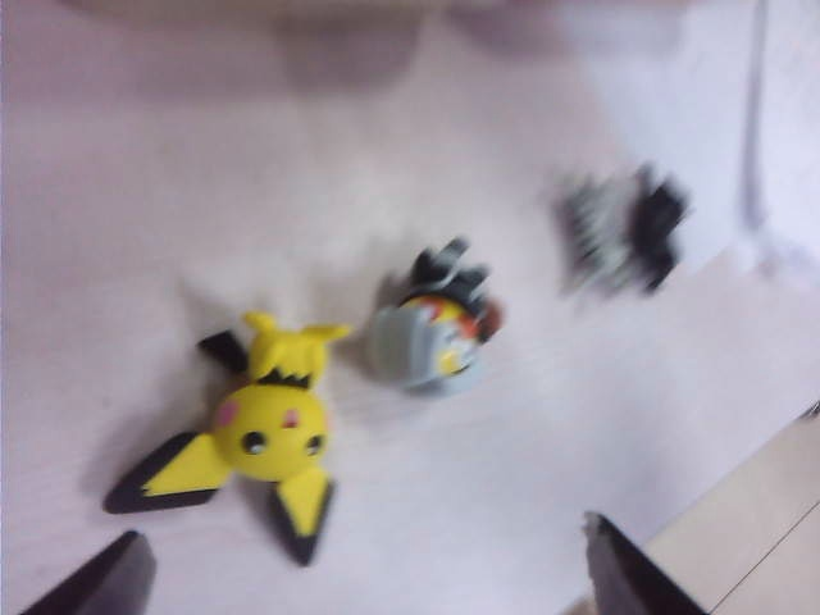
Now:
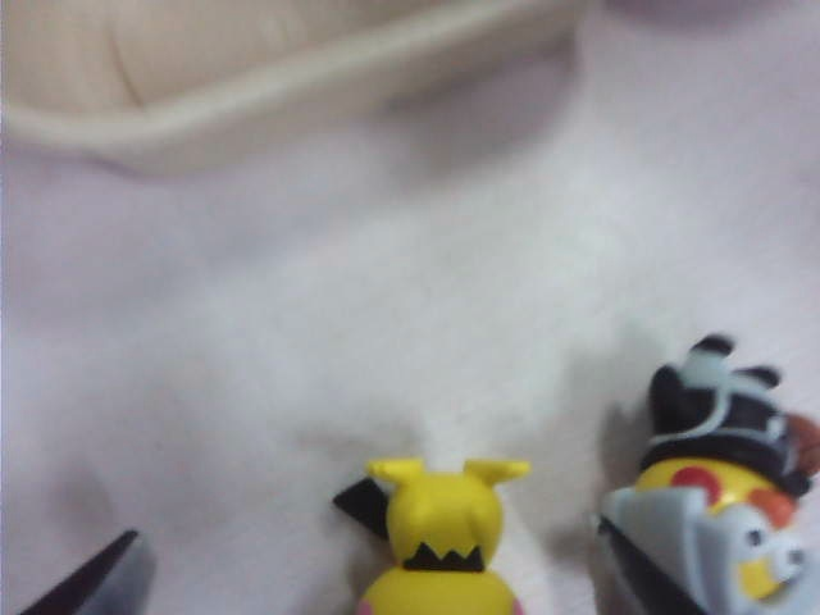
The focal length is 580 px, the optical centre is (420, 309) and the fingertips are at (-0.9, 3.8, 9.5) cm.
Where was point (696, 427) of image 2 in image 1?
[435, 282]
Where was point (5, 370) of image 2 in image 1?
out of view
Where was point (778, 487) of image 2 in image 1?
[470, 323]
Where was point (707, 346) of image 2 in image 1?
[452, 248]
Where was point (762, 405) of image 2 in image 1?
[473, 280]
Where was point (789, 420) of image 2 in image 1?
[487, 297]
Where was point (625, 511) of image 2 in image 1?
[385, 321]
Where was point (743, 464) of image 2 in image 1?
[455, 303]
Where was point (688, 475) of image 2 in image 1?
[424, 305]
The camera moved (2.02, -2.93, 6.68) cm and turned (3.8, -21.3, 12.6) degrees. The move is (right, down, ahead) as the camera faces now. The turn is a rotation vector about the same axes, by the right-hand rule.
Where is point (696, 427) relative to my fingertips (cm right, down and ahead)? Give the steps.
Match in image 1: (435, 282)
Lens distortion: small
Without the rotation = (435, 282) rotated by (-3.8, 21.3, -12.6) degrees = (659, 292)
Disparity in y = 292 - 427 = -135 px
Pixels from centre = 292 - 309 = -17 px
Depth = (focal length * move down - pixels from centre * move ahead) / disparity = (580 * (-2.93) - (-17) * 6.68) / (-135) = (-1699.4 - (-113.56)) / (-135) = -1585.84 / (-135) = 11.7 cm
Right of the camera = (x - centre x) * depth / focal length = (696 - 420) * 11.7 / 580 = 5.6 cm
Down from the camera = (y - centre y) * depth / focal length = (427 - 309) * 11.7 / 580 = 2.4 cm
Offset = (right, down, depth) - fingertips = (5.6, 2.4, 11.7) - (-0.9, 3.8, 9.5) = (6.5, -1.4, 2.2) cm
Between the fingers? no
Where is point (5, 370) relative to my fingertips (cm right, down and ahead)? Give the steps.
Match in image 1: out of view, so can't triangulate
Depth by eye ≈ 13.3 cm
Right of the camera = (x - centre x) * depth / focal length = (5 - 420) * 13.3 / 580 = -9.5 cm
Down from the camera = (y - centre y) * depth / focal length = (370 - 309) * 13.3 / 580 = 1.4 cm
Offset = (right, down, depth) - fingertips = (-9.5, 1.4, 13.3) - (-0.9, 3.8, 9.5) = (-8.6, -2.4, 3.8) cm
Between the fingers? no
